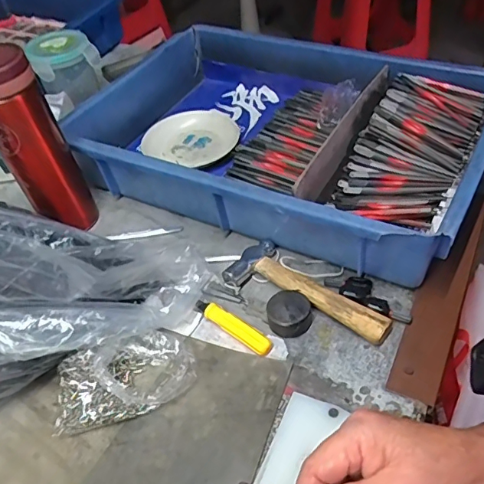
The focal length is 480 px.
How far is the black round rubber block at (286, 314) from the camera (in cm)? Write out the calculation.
Opposite edges: (289, 290), (289, 338)
True size parallel to the image plane ≈ 4.2 cm
Size in the image = 338 - 290 = 48 px
Distance from the camera = focal length · true size / size in the image = 480 · 4.2 / 48 = 42.0 cm
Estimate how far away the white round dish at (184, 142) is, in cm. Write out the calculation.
Opposite edges: (140, 142), (240, 135)
True size parallel to the image plane ≈ 12.6 cm
Size in the image = √((240 - 140)² + (142 - 135)²) = 100 px
Distance from the camera = focal length · true size / size in the image = 480 · 12.6 / 100 = 60.5 cm
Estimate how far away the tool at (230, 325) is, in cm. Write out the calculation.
Opposite edges: (198, 301), (270, 351)
True size parallel to the image plane ≈ 7.7 cm
Size in the image = √((270 - 198)² + (351 - 301)²) = 88 px
Distance from the camera = focal length · true size / size in the image = 480 · 7.7 / 88 = 42.0 cm
